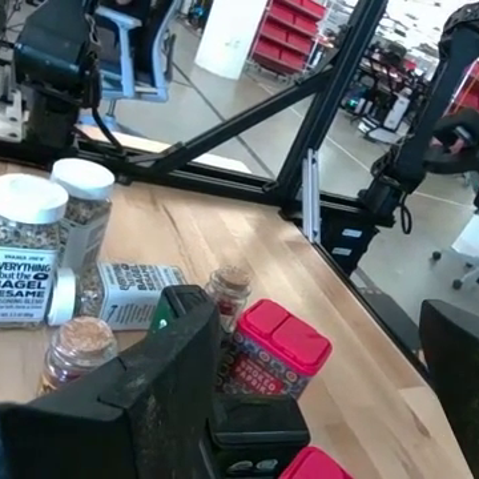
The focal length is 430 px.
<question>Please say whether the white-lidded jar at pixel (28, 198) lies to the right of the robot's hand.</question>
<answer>no</answer>
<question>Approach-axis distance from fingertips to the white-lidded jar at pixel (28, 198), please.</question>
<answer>171 millimeters</answer>
